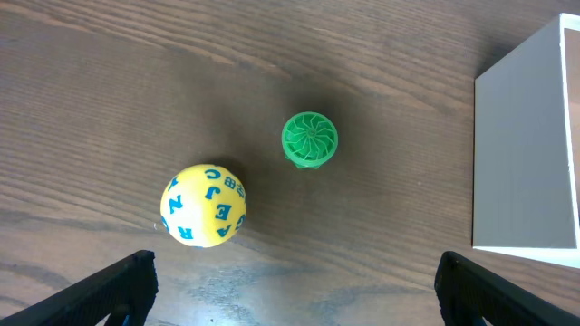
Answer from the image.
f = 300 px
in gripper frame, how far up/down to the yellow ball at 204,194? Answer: down 4.0 cm
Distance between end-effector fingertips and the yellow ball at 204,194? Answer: 13.1 cm
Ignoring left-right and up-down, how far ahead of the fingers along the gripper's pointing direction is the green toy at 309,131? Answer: 18.2 cm
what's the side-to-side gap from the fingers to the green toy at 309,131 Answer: right 1.6 cm
